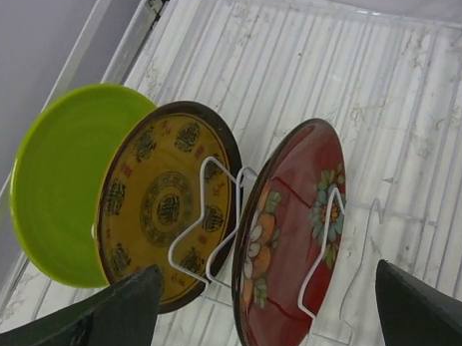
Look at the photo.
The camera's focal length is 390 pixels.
- Pulling the lime-green plate seen at <61, 184> to centre it in the picture: is the leading edge its right or left side?
- right
- If this image were displayed normally, would the part of the brown-and-yellow patterned plate seen at <161, 199> show up on the right or left half?
- left
- Which side of the brown-and-yellow patterned plate seen at <161, 199> do I nudge, left or right, so it ends up closer to the middle of the image?
- left
